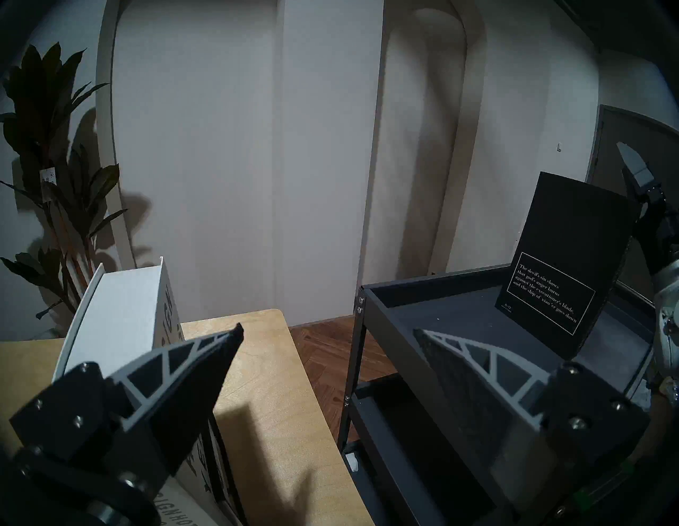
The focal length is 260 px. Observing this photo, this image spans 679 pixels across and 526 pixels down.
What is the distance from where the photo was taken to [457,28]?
141.0cm

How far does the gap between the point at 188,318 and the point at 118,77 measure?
137.7cm

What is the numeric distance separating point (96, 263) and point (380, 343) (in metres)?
1.378

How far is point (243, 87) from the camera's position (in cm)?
117.6

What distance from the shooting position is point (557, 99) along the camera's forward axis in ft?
6.678

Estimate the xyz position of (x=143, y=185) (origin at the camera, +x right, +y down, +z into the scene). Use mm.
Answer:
(-947, -381, 1187)

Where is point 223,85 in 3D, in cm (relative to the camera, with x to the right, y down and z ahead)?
(-52.8, -85.3, 114.0)

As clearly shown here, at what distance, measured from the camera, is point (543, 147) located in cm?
220.1

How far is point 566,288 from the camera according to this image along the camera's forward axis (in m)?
0.352

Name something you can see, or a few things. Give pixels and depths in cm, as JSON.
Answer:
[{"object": "white book", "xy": [122, 312], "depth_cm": 13.6}]

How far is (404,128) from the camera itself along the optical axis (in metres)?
1.585

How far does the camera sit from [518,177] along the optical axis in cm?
189.1

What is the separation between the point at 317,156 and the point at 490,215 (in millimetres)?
1487

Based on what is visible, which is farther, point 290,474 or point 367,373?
point 367,373

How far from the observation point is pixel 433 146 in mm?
1717

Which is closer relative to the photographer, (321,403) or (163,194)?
(321,403)

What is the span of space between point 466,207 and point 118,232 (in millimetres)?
2130

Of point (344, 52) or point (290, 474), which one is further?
point (344, 52)
